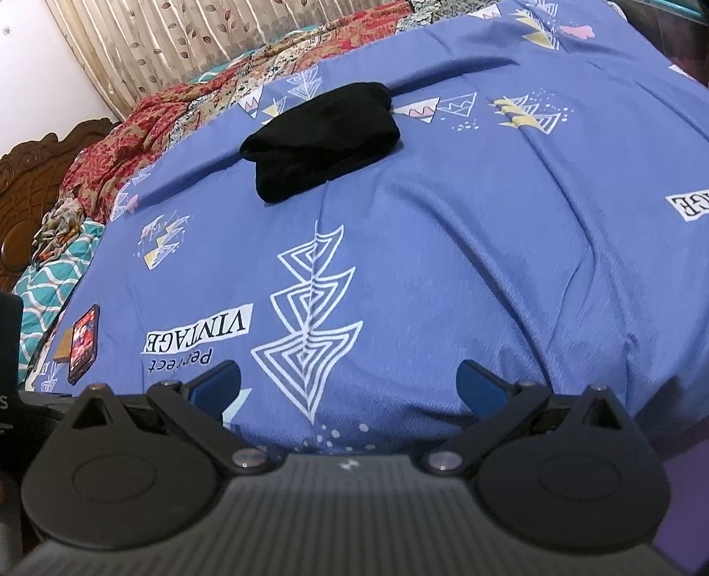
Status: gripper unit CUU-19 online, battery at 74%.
> Determine whether the surface at (161,428) is positioned at a distance of less than 6 in from the camera. Answer yes or no.
yes
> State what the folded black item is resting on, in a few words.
The blue patterned sheet
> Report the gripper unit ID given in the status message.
CUU-19
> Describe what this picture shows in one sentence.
A gripper faces a bed covered with a blue patterned sheet, on which lie a folded black cloth item and a phone, with red patterned fabric and a curtain behind.
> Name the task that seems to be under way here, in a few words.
Handling a dark folded cloth
